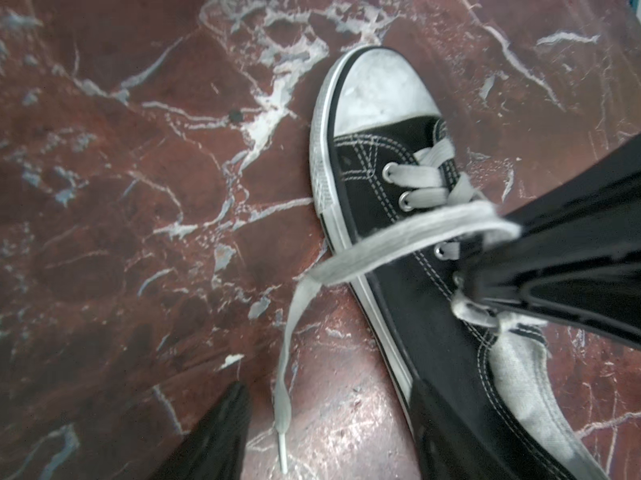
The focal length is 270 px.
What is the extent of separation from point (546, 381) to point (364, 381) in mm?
90

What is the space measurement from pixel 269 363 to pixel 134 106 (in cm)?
14.7

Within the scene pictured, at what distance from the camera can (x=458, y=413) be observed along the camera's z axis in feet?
0.442

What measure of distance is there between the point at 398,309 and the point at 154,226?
0.131 meters

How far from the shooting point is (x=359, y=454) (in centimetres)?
14.3

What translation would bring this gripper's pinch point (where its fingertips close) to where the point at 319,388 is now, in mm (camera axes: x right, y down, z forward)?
(-3, 24, 49)

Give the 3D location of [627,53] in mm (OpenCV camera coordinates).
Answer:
(394, -225, 331)

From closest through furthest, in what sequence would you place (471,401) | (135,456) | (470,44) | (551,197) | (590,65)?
(551,197), (135,456), (471,401), (470,44), (590,65)

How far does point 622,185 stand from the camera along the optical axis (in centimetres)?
6.3

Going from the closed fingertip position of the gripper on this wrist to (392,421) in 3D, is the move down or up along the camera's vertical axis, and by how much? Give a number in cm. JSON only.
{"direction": "down", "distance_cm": 4.6}

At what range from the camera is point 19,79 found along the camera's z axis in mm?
135

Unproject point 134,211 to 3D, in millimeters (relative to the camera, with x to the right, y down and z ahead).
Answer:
(-93, -13, 137)

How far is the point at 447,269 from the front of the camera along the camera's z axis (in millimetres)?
147

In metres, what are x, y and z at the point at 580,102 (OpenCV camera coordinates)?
(0.277, -0.137, 0.276)

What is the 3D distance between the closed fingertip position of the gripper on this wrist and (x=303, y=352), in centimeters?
5.2

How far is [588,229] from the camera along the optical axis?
2.45 inches

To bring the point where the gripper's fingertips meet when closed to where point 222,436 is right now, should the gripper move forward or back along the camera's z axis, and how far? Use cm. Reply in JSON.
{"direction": "back", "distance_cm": 2.0}

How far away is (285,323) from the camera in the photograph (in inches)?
5.75

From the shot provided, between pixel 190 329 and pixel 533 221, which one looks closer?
pixel 533 221

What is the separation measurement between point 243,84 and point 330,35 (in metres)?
0.080

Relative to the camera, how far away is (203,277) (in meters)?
0.140

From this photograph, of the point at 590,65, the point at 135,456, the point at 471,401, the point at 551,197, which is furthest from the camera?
the point at 590,65

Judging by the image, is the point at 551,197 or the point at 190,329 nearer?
the point at 551,197

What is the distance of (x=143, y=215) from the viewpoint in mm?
138

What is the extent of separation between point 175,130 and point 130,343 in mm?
104

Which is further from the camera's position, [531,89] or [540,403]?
[531,89]

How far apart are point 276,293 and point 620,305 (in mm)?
132
